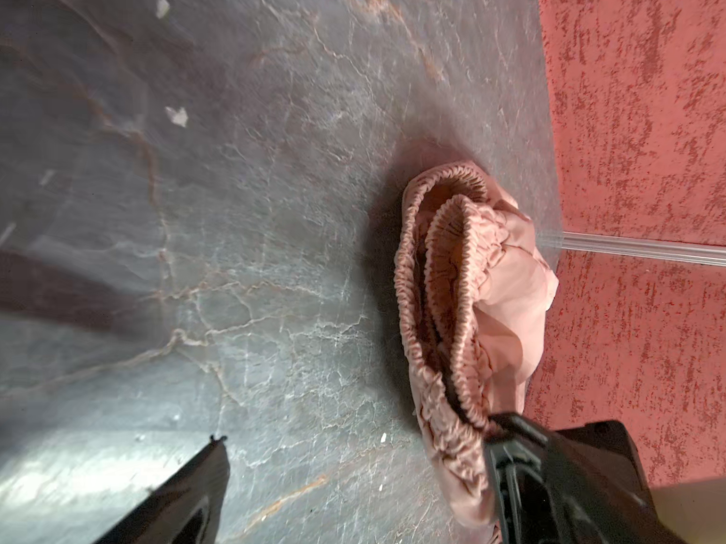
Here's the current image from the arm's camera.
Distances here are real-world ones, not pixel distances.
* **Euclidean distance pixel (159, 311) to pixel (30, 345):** 3.1 centimetres
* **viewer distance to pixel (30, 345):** 9.4 centimetres
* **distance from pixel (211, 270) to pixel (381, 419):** 17.3 centimetres
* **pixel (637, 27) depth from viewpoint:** 38.2 centimetres
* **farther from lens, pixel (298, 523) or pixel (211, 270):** pixel (298, 523)
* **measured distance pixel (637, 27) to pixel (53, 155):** 58.6 centimetres
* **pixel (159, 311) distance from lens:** 11.7 centimetres
